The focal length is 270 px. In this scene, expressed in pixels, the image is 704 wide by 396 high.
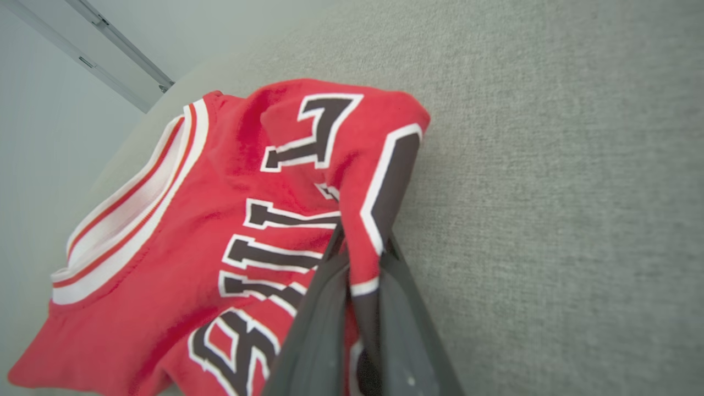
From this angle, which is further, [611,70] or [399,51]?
[399,51]

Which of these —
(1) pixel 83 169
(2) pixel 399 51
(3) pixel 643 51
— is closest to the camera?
(3) pixel 643 51

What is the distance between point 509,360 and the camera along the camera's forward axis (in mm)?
76

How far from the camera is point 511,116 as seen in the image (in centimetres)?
11.2

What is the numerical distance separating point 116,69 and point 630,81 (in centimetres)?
115.8

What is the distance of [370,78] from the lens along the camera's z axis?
171mm

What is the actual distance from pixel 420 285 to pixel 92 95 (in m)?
0.97

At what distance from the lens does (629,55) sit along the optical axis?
103 millimetres

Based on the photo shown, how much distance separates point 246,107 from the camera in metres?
0.13

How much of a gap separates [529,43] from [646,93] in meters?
0.06

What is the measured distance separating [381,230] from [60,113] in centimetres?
93.2

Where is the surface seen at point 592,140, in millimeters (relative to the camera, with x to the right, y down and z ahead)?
(85, -20, 93)

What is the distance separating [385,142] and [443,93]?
7.5 centimetres

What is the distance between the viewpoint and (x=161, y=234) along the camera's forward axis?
0.14m

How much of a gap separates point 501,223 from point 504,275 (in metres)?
0.02

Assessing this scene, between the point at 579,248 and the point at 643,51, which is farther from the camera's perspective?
the point at 643,51

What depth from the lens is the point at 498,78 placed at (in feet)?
0.41

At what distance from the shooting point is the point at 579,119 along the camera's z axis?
0.325ft

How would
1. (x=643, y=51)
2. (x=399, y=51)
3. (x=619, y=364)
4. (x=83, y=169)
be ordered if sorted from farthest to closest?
(x=83, y=169)
(x=399, y=51)
(x=643, y=51)
(x=619, y=364)

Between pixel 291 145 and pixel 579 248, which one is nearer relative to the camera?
pixel 579 248

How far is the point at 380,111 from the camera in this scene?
0.09 meters

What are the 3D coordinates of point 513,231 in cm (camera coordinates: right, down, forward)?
(5.5, 1.2, 9.1)

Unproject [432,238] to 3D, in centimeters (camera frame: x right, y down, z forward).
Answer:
(3.0, 1.6, 10.2)
